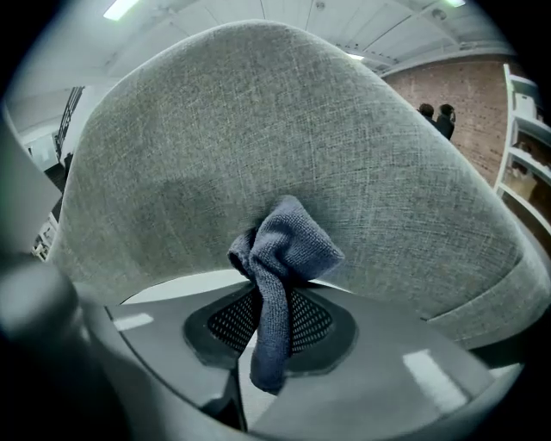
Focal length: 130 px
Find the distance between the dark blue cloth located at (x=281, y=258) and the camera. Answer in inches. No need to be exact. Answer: 3 inches
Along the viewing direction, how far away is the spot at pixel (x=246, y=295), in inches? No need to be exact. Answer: 3 inches
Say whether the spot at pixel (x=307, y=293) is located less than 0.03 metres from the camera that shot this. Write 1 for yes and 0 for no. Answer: 0
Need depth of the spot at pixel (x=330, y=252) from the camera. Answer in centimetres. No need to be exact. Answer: 8 centimetres
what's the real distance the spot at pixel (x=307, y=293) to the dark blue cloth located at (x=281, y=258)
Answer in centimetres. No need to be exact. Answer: 3 centimetres
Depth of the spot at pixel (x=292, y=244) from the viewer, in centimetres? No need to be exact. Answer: 8 centimetres
